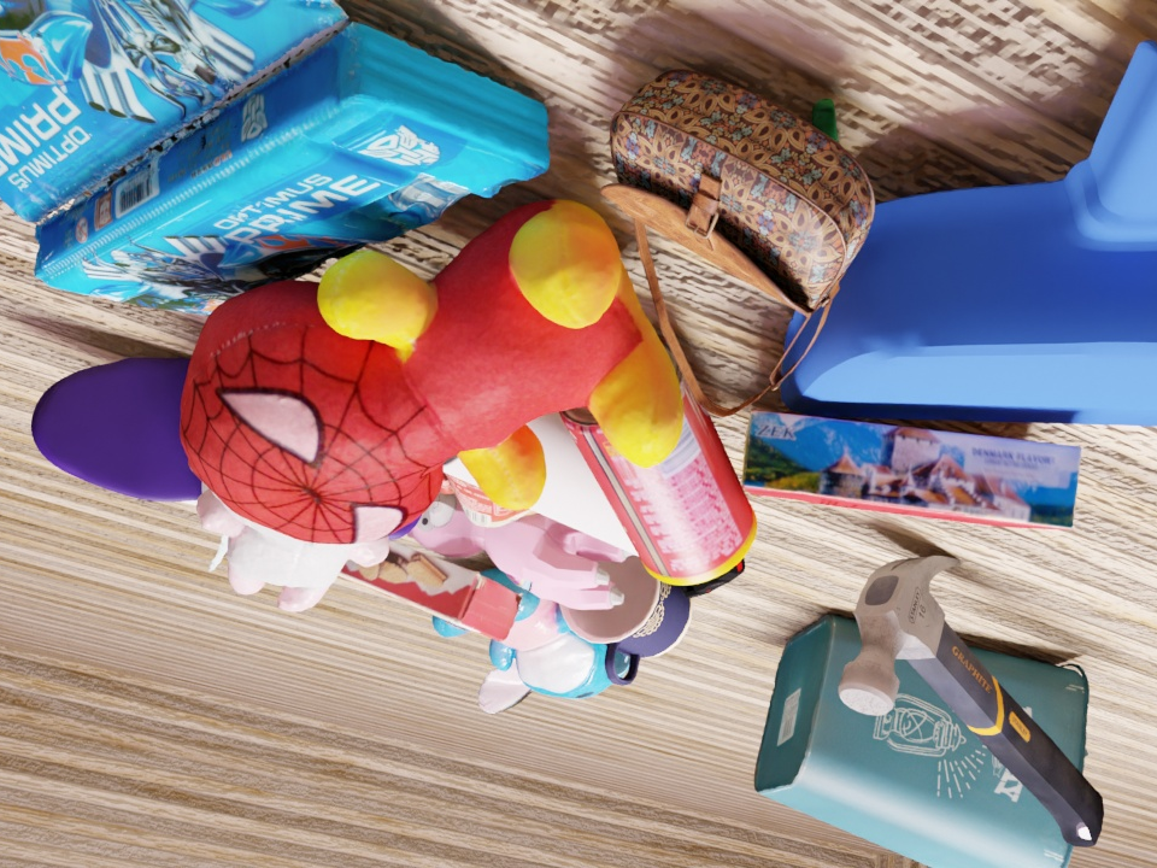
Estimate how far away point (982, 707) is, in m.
0.77
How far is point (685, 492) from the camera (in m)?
0.53
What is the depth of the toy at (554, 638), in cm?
102.6
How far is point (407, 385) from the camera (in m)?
0.43
